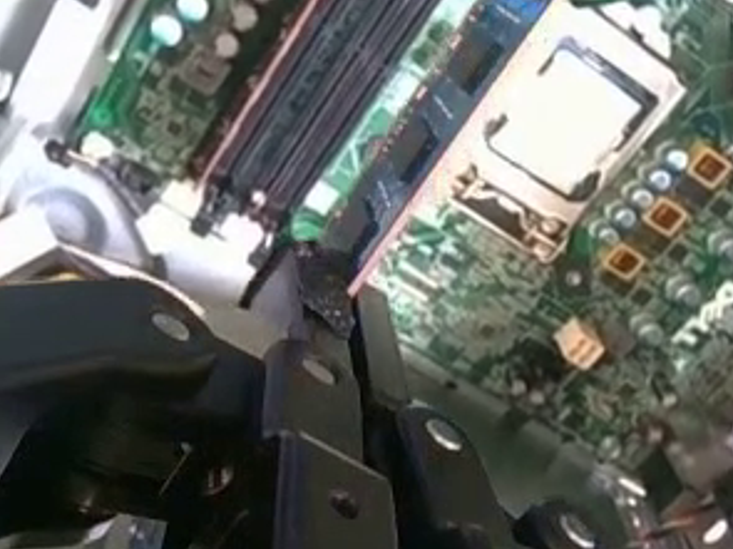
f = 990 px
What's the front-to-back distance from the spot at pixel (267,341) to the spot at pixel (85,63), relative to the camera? 159 mm
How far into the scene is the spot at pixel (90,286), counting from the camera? 108 mm
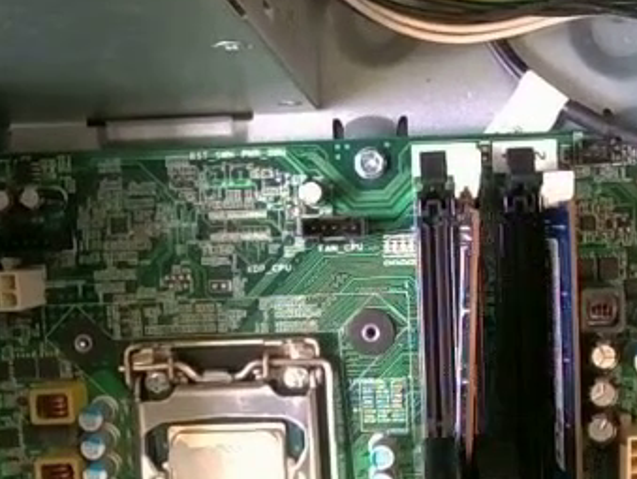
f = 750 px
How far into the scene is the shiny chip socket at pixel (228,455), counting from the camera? 192 mm
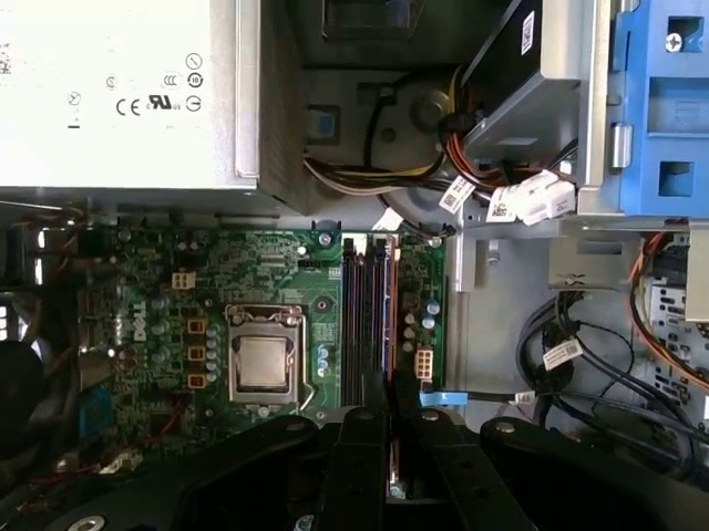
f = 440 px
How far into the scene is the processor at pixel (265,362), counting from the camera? 288 mm
